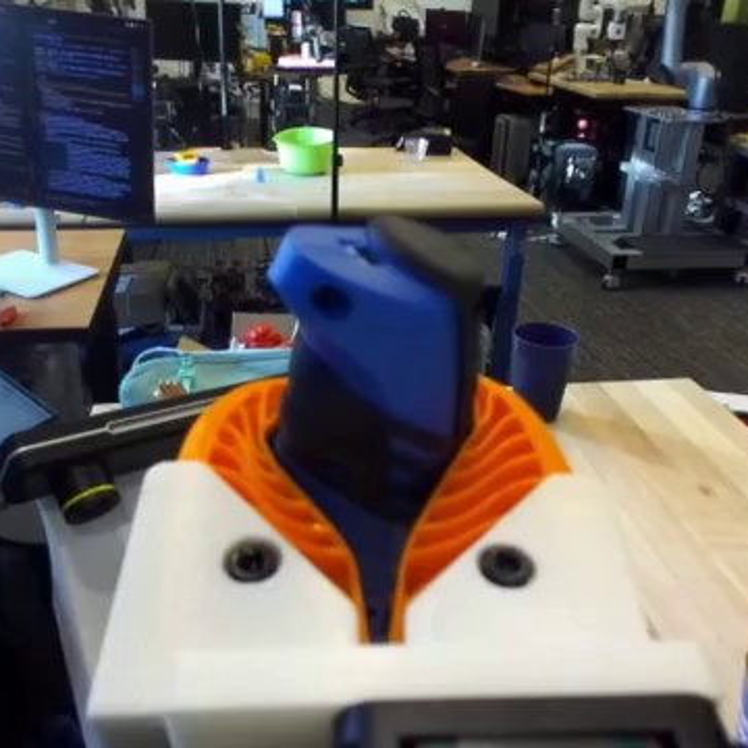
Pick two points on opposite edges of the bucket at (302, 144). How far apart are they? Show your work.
Actual size ≈ 16.3 cm
Opposite edges: (277, 151), (331, 151)
Apparent size = 331 - 277 = 54 px
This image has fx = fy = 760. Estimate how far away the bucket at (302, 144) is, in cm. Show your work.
Distance = focal length × actual size / apparent size = 760 × 16.3 / 54 = 229.4 cm
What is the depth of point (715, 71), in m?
3.751
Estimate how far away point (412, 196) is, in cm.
210.0
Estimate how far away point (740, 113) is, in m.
3.916
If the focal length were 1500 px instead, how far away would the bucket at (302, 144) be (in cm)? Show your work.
Distance = focal length × actual size / apparent size = 1500 × 16.3 / 54 = 452.8 cm
